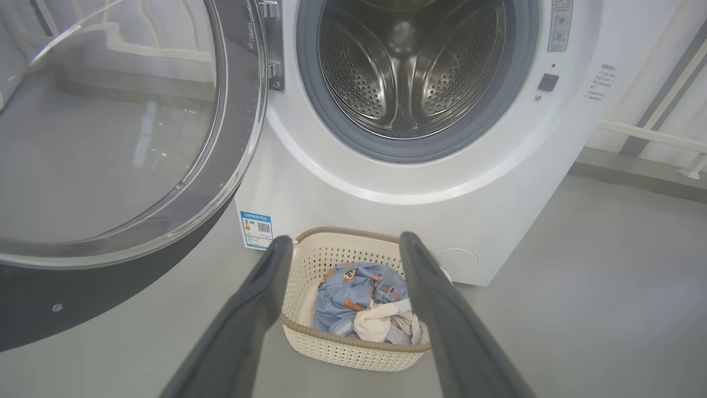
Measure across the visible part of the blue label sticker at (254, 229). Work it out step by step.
Actual size ≈ 6.5 cm
Opposite edges: (242, 232), (271, 227)
Size in the image = sqrt((271 - 242)^2 + (232 - 227)^2) = 29 px
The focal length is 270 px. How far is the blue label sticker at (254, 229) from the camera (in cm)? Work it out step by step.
Depth = focal length * actual size / size in the image = 270 * 6.5 / 29 = 60.5 cm
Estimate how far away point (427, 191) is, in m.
0.487
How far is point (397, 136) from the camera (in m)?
0.466
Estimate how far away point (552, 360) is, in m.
0.506
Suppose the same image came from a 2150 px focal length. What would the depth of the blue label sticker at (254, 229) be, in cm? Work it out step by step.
Depth = focal length * actual size / size in the image = 2150 * 6.5 / 29 = 481.9 cm
